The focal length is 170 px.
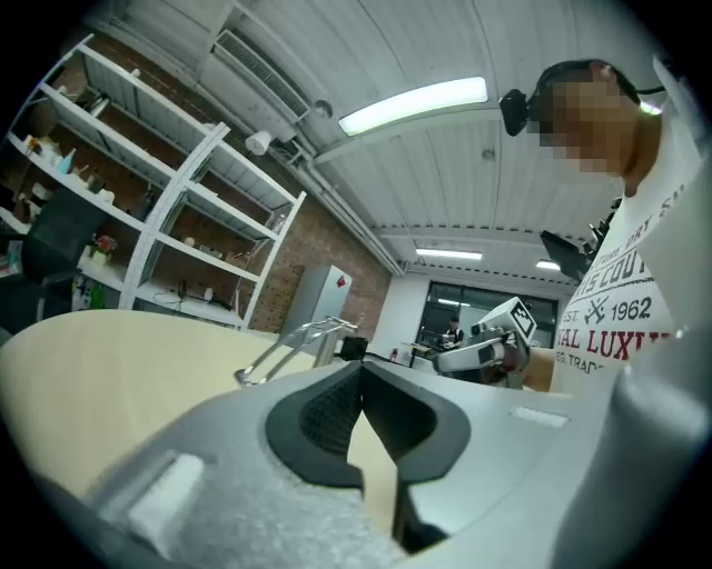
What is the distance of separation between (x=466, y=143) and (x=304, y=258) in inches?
96.47

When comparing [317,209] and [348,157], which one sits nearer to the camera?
[348,157]

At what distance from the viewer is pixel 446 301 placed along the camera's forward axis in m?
4.175

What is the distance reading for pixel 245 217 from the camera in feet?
3.791

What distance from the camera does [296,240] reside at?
2.275 meters

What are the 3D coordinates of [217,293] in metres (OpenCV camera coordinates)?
(-1.517, 0.122, 1.525)

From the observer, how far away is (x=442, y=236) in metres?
2.566

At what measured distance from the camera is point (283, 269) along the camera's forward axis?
7.143 ft

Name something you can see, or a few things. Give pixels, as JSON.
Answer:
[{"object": "lamp", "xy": [266, 357]}]

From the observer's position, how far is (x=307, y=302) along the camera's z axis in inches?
83.30

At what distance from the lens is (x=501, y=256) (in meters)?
2.634

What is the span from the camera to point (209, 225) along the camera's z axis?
134.8 centimetres

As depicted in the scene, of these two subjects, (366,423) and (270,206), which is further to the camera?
(270,206)

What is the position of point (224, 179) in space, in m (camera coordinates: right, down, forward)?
(-1.379, -1.084, 1.313)

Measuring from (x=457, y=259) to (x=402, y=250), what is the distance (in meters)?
1.341

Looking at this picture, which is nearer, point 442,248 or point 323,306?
point 323,306

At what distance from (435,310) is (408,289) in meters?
0.942

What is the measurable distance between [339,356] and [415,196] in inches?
130.20
